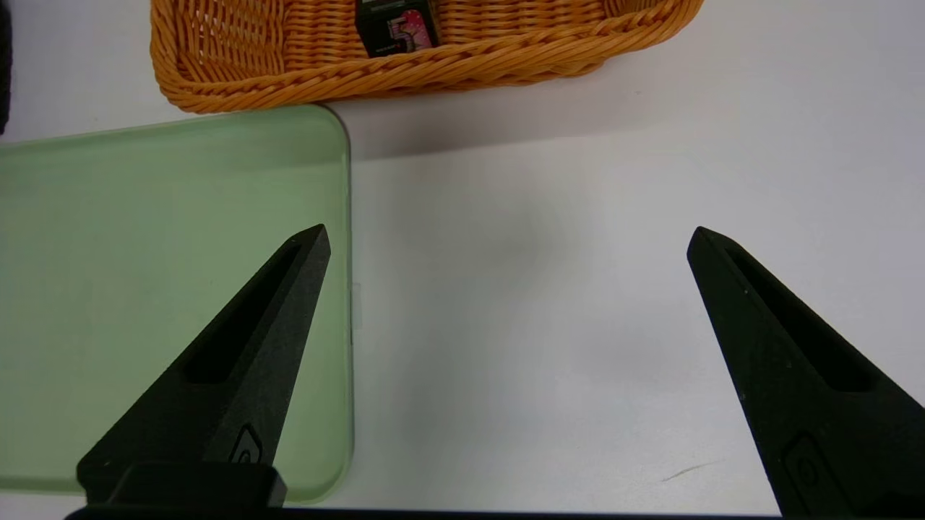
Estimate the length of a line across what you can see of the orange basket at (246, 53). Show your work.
True size ≈ 25.1 cm
Edge pixels: (152, 56), (611, 56)
Size in the image = 611 - 152 = 459 px
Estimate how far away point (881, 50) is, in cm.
27.4
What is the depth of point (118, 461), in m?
0.06
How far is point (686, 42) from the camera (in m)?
0.30
